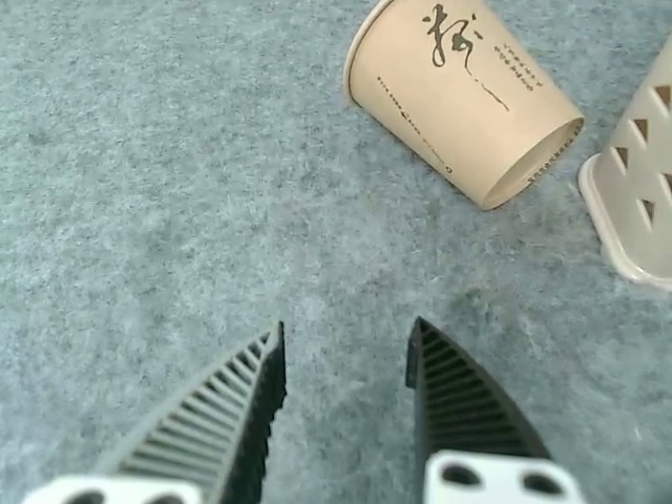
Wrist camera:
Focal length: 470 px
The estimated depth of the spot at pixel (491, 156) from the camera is 17 cm.
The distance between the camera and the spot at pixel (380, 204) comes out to 20 cm.
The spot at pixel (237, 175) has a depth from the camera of 22 cm.
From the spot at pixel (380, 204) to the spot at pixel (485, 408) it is 12 cm.
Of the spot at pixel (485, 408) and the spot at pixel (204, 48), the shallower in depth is the spot at pixel (485, 408).
